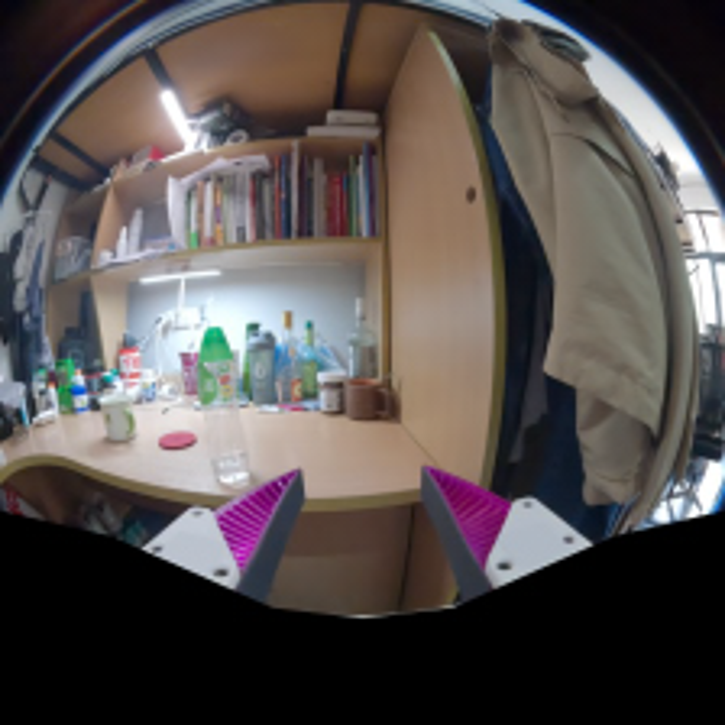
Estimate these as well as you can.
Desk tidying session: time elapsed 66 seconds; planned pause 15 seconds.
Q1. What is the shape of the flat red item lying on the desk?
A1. The flat red item is round, like a disc.

Q2. Quick one: depth of the bottles at pixel (218, 364)? Tell me briefly.
A2. Somewhere near 0.345 meters.

Q3. Do you think the bookshelf at pixel (276, 202) or the point at (422, 338) is closer to the camera? Tell me briefly.
A3. Going with the point at (422, 338).

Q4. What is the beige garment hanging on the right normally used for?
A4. It is normally worn over other clothes for warmth and protection.

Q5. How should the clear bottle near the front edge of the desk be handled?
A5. Grip gently and keep it upright.

Q6. Which of the point at (244, 325) and the point at (396, 331) is the camera farther from? Answer in a sentence.
A6. My answer is the point at (244, 325).

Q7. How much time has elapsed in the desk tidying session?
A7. The elapsed time is 66 seconds.

Q8. What distance is the spot at pixel (438, 260) from the camera at? Answer in a sentence.
A8. The spot at pixel (438, 260) sits about 0.426 meters away.

